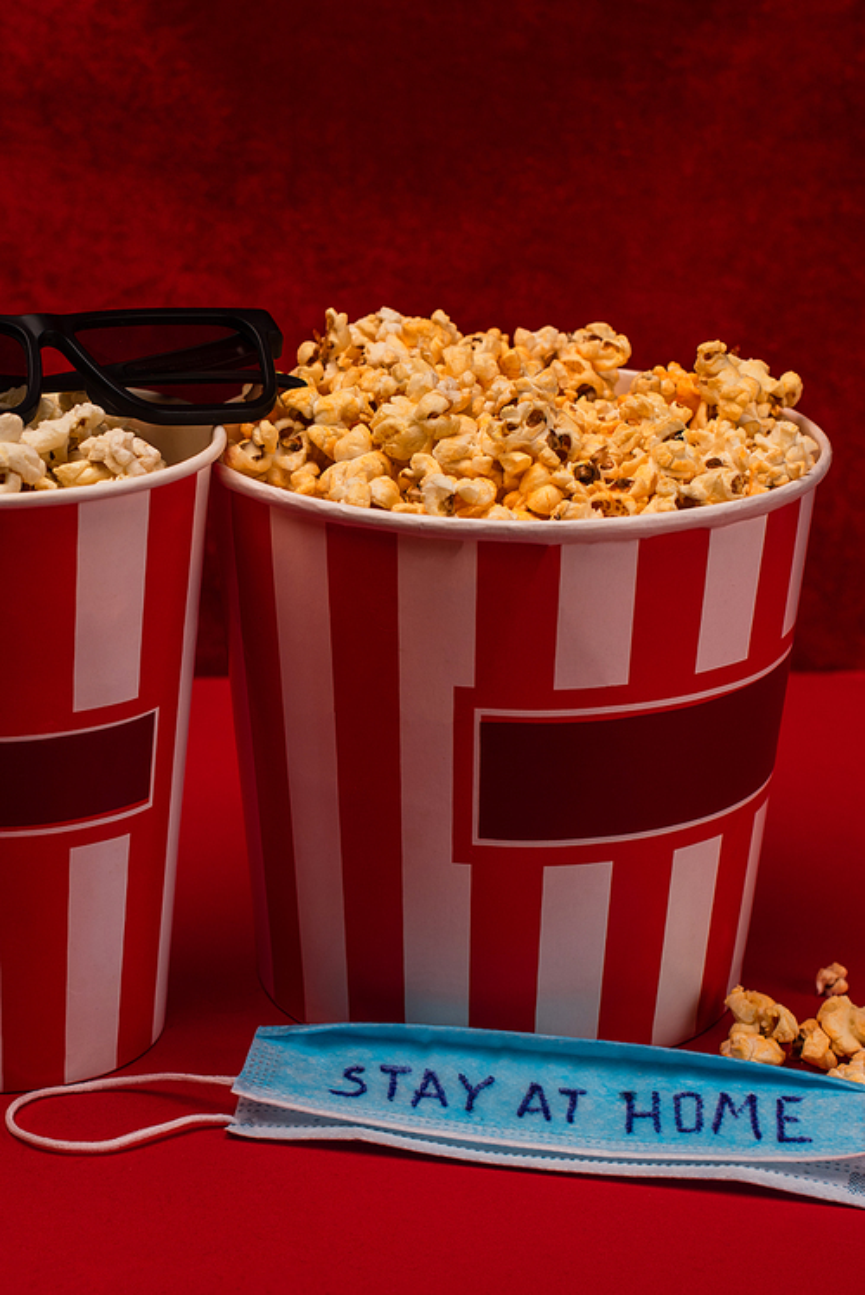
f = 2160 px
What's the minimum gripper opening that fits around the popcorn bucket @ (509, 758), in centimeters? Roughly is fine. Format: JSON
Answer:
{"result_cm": 16}
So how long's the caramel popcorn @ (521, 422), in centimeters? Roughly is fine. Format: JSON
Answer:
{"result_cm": 17}
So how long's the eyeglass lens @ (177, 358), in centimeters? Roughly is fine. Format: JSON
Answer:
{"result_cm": 5}
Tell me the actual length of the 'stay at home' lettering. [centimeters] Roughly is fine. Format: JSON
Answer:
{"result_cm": 13}
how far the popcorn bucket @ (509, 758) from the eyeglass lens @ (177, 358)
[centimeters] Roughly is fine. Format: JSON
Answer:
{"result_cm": 15}
